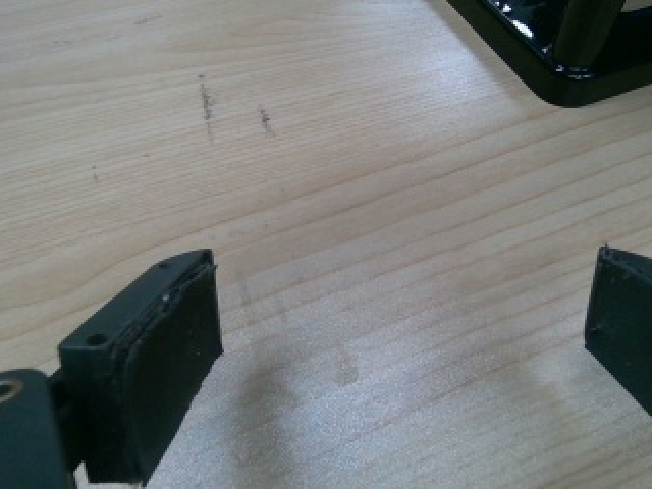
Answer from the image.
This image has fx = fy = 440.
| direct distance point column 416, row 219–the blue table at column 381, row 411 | Not in view. |
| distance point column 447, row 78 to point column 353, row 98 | 1.5 in. |
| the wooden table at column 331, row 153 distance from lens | 6.2 in. |
